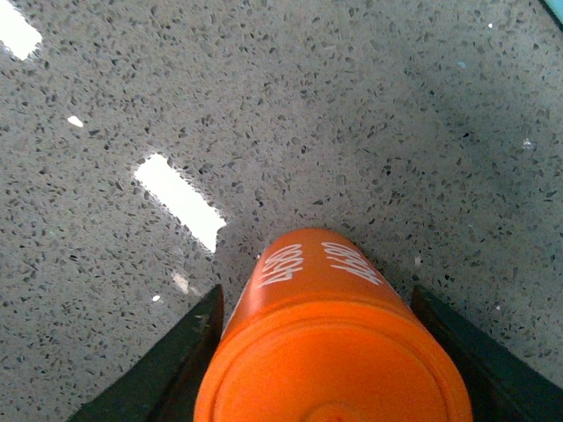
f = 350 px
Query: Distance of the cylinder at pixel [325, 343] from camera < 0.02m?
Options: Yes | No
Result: No
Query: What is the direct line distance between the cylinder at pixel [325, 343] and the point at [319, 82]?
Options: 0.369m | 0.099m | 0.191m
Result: 0.099m
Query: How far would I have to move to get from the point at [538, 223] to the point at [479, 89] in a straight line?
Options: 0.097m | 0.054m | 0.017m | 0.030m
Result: 0.054m
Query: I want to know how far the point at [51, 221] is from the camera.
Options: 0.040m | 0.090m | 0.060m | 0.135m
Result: 0.135m
